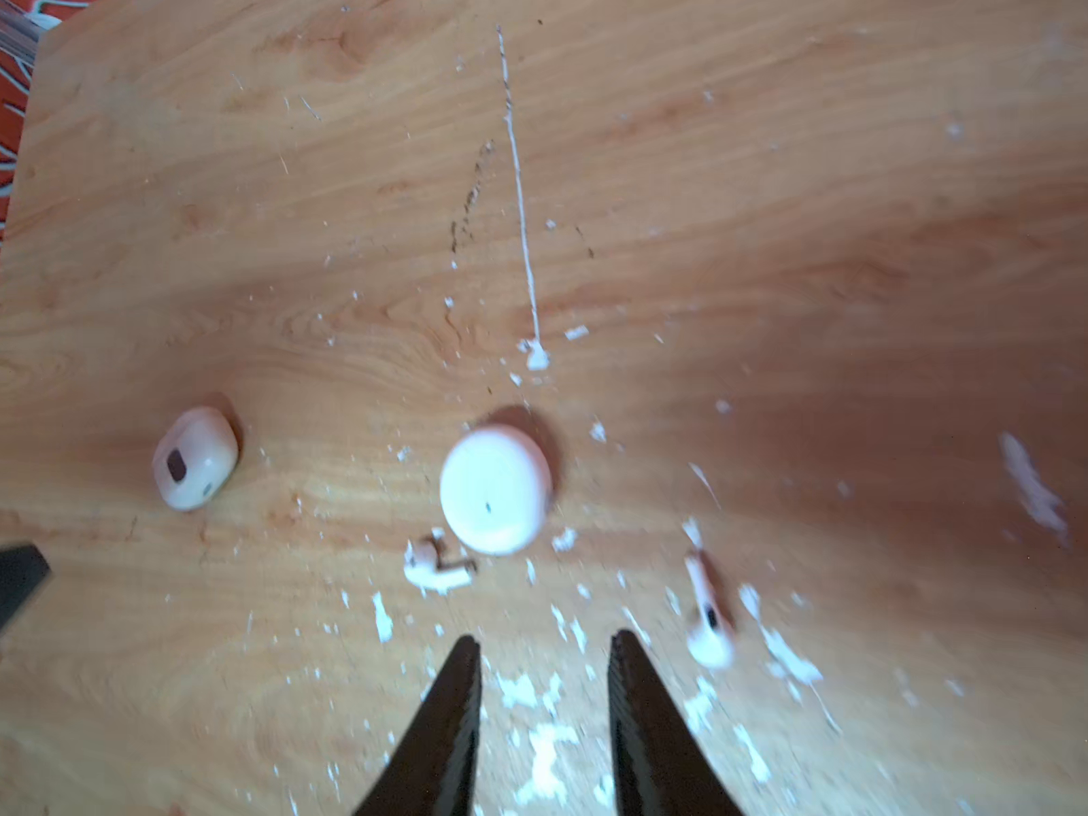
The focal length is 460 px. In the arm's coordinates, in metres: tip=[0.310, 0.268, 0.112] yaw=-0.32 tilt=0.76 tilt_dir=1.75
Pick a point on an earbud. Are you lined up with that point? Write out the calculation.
Earbud: pixel (713, 633)
Going straight down, the gripper lands at: (641, 573)
Gap right in the picture: about 0.026 m
Gap up in the picture: about -0.016 m
Picture right, in the arm's axes = (cos(yaw), sin(yaw)) = (cos(-0.32), sin(-0.32)) = (0.949, -0.315)
Picture up, in the arm's axes = (-sin(yaw), cos(yaw)) = (0.315, 0.949)
Move = gap right * picture right + gap up * picture up = 0.026 * (0.949, -0.315) + (-0.016) * (0.315, 0.949) = (0.020, -0.023) m
Target = tip + move = (0.310, 0.268) + (0.020, -0.023) = (0.330, 0.245) m
Length of the move = sqrt(0.020^2 + (-0.023)^2) = 0.030 m
Lined up (within 0.02 m)? 0.030 >= 0.02, so no
